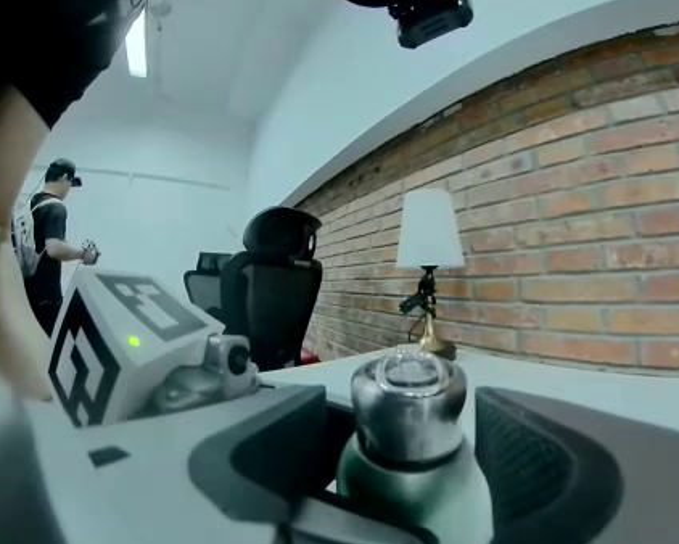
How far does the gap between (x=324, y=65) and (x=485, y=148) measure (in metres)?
1.222

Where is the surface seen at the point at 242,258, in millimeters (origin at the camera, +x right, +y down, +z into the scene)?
(-266, -36, 659)

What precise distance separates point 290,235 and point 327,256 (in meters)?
0.430

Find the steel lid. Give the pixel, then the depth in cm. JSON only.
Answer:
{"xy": [406, 403], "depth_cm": 8.0}

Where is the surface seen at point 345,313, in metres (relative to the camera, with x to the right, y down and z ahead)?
(0.022, 0.178, 1.053)

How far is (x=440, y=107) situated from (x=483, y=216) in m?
0.348

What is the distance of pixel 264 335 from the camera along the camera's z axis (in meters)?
0.767

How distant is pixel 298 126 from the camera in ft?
4.602

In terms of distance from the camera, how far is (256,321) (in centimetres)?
72.8

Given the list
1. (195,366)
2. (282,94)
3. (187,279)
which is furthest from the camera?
(282,94)

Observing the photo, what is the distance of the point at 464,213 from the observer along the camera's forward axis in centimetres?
55.7

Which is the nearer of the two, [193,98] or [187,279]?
[187,279]

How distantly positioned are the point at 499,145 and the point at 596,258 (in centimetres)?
34.6

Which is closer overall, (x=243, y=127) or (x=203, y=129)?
(x=203, y=129)

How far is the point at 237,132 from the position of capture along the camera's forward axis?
3.228 meters

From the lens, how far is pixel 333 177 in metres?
1.216

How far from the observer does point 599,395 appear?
21.7 centimetres

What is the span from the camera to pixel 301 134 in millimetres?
1333
